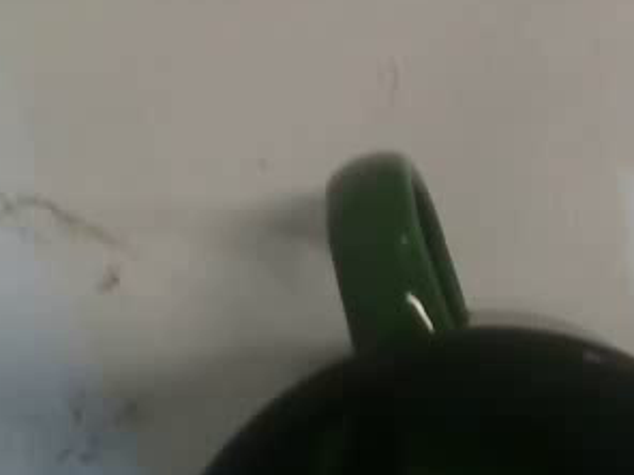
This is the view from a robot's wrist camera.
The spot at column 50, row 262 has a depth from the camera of 0.245 meters.
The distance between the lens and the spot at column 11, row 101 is 0.243 meters.
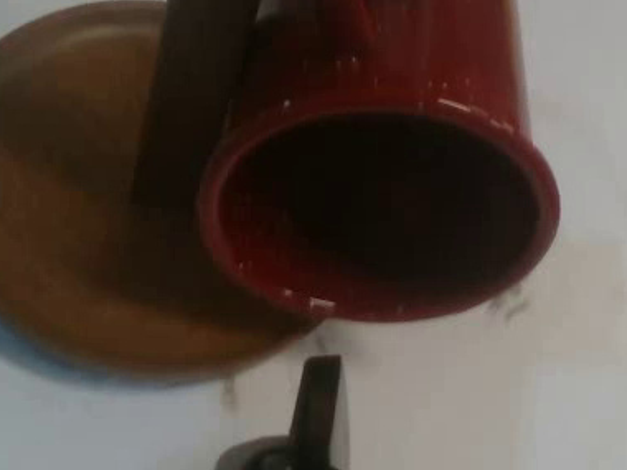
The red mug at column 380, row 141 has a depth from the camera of 0.340 meters.
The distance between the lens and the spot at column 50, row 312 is 0.312 meters.
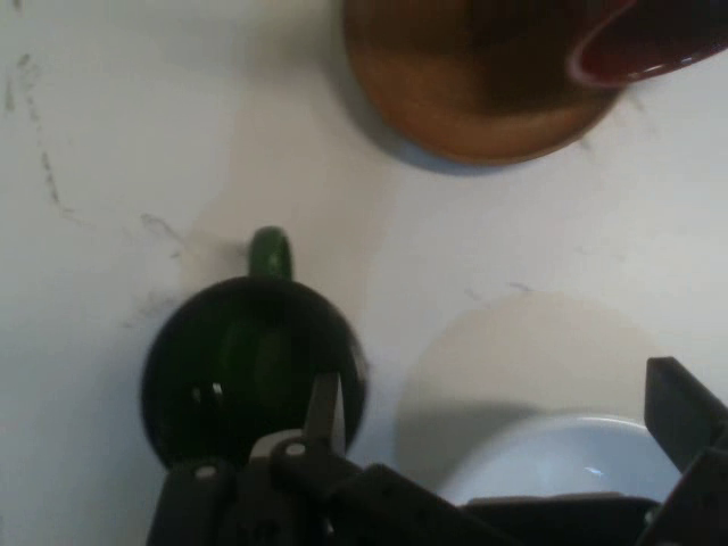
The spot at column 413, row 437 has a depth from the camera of 0.346 meters.
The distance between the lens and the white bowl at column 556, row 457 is 0.333 meters.
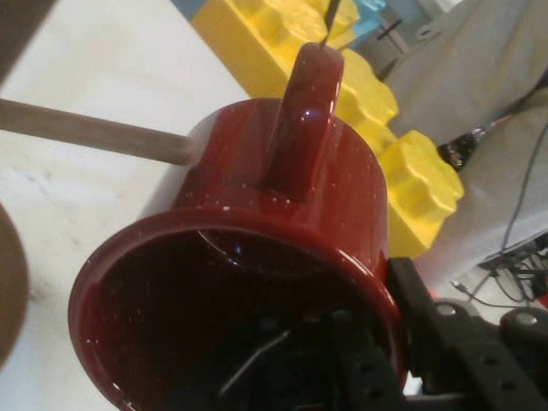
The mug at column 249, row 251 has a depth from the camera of 0.226 meters.
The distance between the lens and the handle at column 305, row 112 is 0.146 meters.
